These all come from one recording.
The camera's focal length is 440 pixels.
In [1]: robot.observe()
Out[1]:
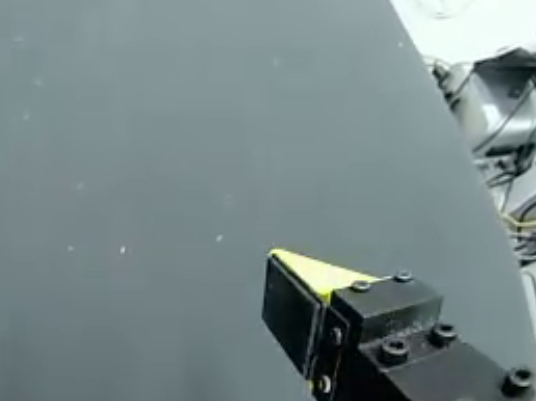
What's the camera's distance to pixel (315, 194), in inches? 12.2 in
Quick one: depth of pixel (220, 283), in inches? 10.5 in
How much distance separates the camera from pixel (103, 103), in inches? 11.7 in
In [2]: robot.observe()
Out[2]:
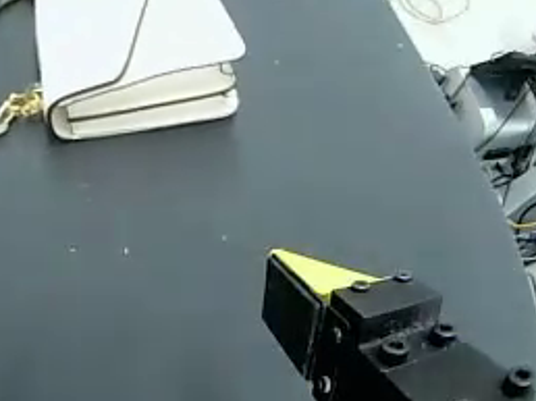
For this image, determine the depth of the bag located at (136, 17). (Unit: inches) 10.7 in
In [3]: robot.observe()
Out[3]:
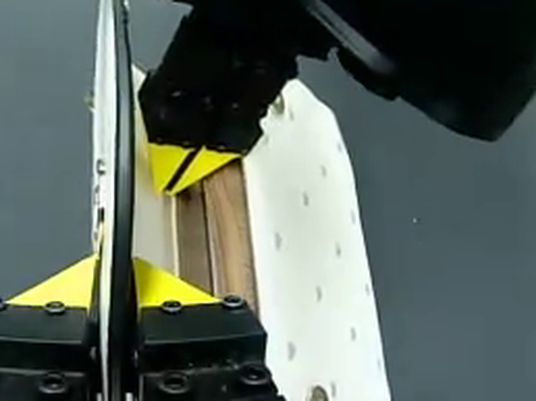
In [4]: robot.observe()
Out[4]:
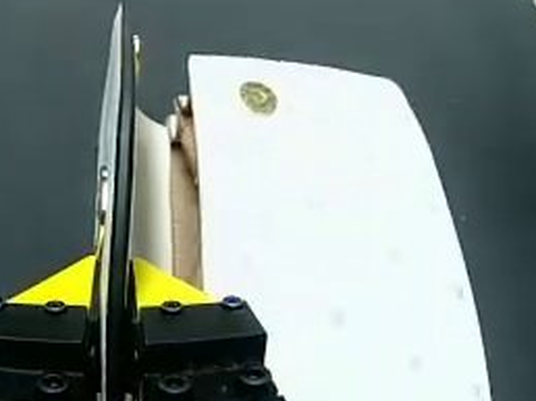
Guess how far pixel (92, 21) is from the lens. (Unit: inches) 13.4 in
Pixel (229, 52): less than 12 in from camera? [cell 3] yes
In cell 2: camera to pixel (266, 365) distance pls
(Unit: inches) 9.8 in
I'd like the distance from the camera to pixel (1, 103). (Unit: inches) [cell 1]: 10.9 in
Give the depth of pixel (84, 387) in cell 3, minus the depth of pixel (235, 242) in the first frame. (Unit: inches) -8.1 in
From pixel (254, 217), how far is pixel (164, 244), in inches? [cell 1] 2.4 in
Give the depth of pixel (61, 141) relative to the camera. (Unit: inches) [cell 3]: 13.0 in
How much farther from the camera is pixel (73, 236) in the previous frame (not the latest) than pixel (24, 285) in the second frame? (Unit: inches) 3.0 in
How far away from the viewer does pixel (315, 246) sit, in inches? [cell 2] 11.4 in
